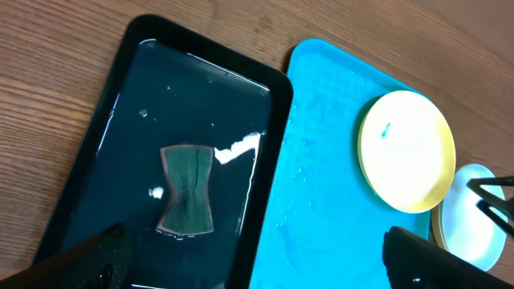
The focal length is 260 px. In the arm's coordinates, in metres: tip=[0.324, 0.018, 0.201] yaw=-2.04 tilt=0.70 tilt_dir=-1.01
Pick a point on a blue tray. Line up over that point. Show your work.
Blue tray: pixel (329, 220)
Going straight down, the gripper lands at: (184, 200)
Offset right in the picture ≈ 0.194 m
Offset up in the picture ≈ -0.033 m
Picture right, in the arm's axes = (cos(yaw), sin(yaw)) = (cos(-2.04), sin(-2.04)) = (-0.452, -0.892)
Picture up, in the arm's axes = (-sin(yaw), cos(yaw)) = (0.892, -0.452)
Move = offset right × picture right + offset up × picture up = 0.194 × (-0.452, -0.892) + (-0.033) × (0.892, -0.452) = (-0.117, -0.158) m
Goal = tip + move = (0.324, 0.018) + (-0.117, -0.158) = (0.207, -0.140) m
Length of the move = √((-0.117)² + (-0.158)²) = 0.197 m
Lined up before moving (within 0.02 m)? 0.197 ≥ 0.02, so no
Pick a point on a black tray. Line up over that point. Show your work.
Black tray: pixel (148, 26)
Going straight down, the gripper lands at: (184, 200)
Offset right in the picture ≈ -0.044 m
Offset up in the picture ≈ 0.173 m
Picture right, in the arm's axes = (cos(yaw), sin(yaw)) = (cos(-2.04), sin(-2.04)) = (-0.452, -0.892)
Picture up, in the arm's axes = (-sin(yaw), cos(yaw)) = (0.892, -0.452)
Move = offset right × picture right + offset up × picture up = -0.044 × (-0.452, -0.892) + 0.173 × (0.892, -0.452) = (0.174, -0.039) m
Goal = tip + move = (0.324, 0.018) + (0.174, -0.039) = (0.498, -0.021) m
Length of the move = √(0.174² + (-0.039)²) = 0.178 m
Lined up before moving (within 0.02 m)? 0.178 ≥ 0.02, so no
